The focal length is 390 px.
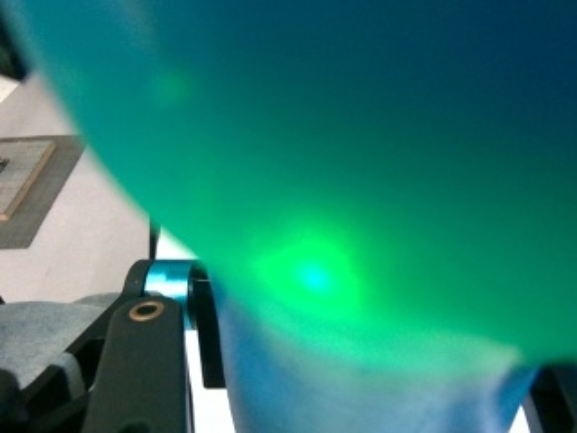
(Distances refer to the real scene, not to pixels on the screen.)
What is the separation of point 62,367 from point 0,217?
1488 mm

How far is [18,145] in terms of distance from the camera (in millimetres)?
1546

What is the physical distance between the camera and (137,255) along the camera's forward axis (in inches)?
43.97

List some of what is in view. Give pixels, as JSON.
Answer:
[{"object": "bottle", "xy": [384, 136]}]

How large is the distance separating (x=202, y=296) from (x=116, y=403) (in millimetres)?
39

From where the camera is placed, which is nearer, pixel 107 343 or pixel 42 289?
pixel 107 343

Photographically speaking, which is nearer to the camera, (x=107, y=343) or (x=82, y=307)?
(x=107, y=343)

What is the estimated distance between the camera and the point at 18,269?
3.645 ft

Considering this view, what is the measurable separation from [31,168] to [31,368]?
1.391 metres

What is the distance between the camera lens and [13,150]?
1521 millimetres

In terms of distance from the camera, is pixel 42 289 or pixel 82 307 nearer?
pixel 82 307

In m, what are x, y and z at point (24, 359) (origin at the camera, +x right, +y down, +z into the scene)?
(-0.197, 0.107, 0.294)

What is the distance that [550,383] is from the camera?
66 millimetres

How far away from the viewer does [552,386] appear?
66mm

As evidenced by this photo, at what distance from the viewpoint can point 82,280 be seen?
1.067 m

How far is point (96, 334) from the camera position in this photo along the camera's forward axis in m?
0.077

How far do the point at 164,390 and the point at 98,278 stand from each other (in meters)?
1.132

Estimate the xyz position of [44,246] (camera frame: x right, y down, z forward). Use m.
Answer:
(-0.724, 0.088, 1.171)
